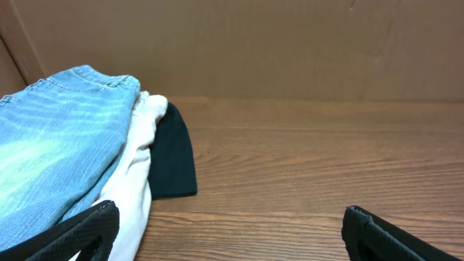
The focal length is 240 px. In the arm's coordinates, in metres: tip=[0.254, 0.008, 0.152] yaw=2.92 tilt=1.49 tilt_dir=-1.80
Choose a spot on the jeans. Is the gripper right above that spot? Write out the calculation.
Jeans: at (65, 118)
Going straight down, the gripper lands: below the picture
Offset right in the picture ≈ -0.252 m
Offset up in the picture ≈ 0.252 m
Picture right, in the arm's axes = (cos(yaw), sin(yaw)) = (cos(2.92), sin(2.92)) = (-0.976, 0.220)
Picture up, in the arm's axes = (-sin(yaw), cos(yaw)) = (-0.220, -0.976)
Move = offset right × picture right + offset up × picture up = -0.252 × (-0.976, 0.220) + 0.252 × (-0.220, -0.976) = (0.191, -0.301) m
Target = tip + move = (0.254, 0.008) + (0.191, -0.301) = (0.445, -0.293) m
Length of the move = √(0.191² + (-0.301)²) = 0.356 m
Lined up (within 0.02 m)? 0.356 ≥ 0.02, so no
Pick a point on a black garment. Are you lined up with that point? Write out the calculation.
Black garment: at (171, 174)
Going straight down, the gripper lands: below the picture
Offset right in the picture ≈ -0.082 m
Offset up in the picture ≈ 0.196 m
Picture right, in the arm's axes = (cos(yaw), sin(yaw)) = (cos(2.92), sin(2.92)) = (-0.976, 0.220)
Picture up, in the arm's axes = (-sin(yaw), cos(yaw)) = (-0.220, -0.976)
Move = offset right × picture right + offset up × picture up = -0.082 × (-0.976, 0.220) + 0.196 × (-0.220, -0.976) = (0.037, -0.209) m
Target = tip + move = (0.254, 0.008) + (0.037, -0.209) = (0.291, -0.201) m
Length of the move = √(0.037² + (-0.209)²) = 0.212 m
Lined up (within 0.02 m)? 0.212 ≥ 0.02, so no
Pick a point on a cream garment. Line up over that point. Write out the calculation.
Cream garment: at (126, 188)
Going straight down, the gripper lands: below the picture
Offset right in the picture ≈ -0.118 m
Offset up in the picture ≈ 0.135 m
Picture right, in the arm's axes = (cos(yaw), sin(yaw)) = (cos(2.92), sin(2.92)) = (-0.976, 0.220)
Picture up, in the arm's axes = (-sin(yaw), cos(yaw)) = (-0.220, -0.976)
Move = offset right × picture right + offset up × picture up = -0.118 × (-0.976, 0.220) + 0.135 × (-0.220, -0.976) = (0.085, -0.158) m
Target = tip + move = (0.254, 0.008) + (0.085, -0.158) = (0.339, -0.150) m
Length of the move = √(0.085² + (-0.158)²) = 0.179 m
Lined up before moving (within 0.02 m)? 0.179 ≥ 0.02, so no
